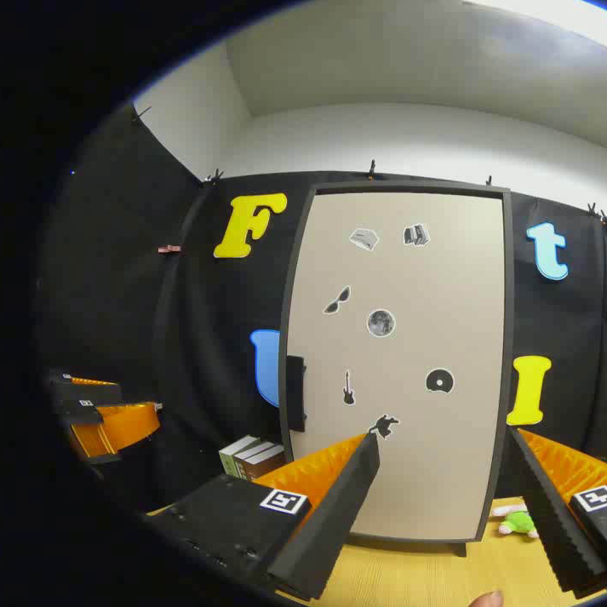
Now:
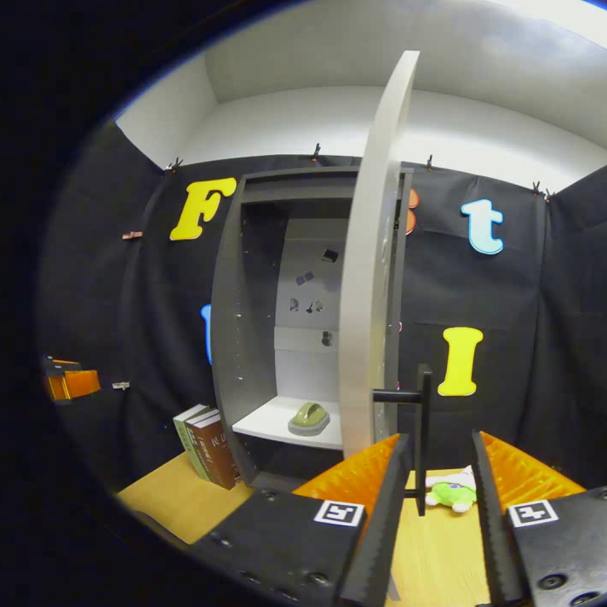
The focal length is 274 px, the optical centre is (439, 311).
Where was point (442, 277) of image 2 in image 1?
hidden
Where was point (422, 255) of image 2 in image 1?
hidden
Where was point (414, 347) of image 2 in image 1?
hidden
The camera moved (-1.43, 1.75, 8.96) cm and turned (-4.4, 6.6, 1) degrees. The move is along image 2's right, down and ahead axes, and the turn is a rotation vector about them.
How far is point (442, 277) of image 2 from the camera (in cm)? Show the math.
In image 1: hidden, so can't triangulate
Depth by eye ≈ 108.1 cm
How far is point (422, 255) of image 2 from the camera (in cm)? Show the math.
In image 1: hidden, so can't triangulate
Depth by eye ≈ 105.4 cm
